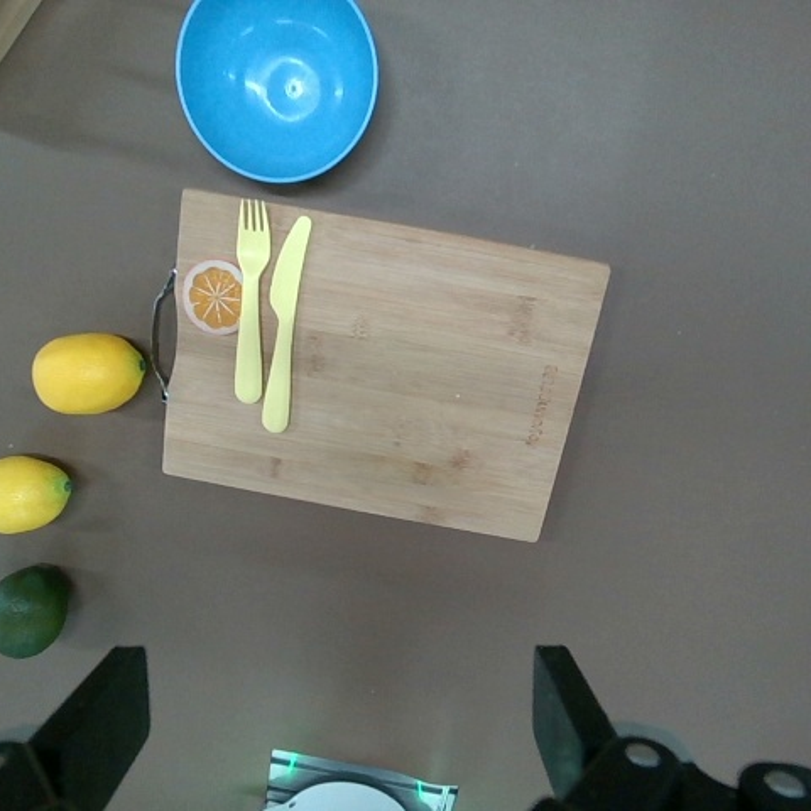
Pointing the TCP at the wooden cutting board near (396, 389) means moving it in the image up.
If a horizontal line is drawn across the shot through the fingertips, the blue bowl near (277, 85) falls above it.
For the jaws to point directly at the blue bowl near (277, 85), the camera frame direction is up.
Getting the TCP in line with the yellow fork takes 95 millimeters left and 115 millimeters up.
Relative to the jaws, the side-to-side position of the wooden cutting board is 20 millimeters right.
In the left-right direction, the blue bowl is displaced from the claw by 67 millimeters left.
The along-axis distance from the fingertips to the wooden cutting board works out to 370 millimeters.
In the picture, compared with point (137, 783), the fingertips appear higher.
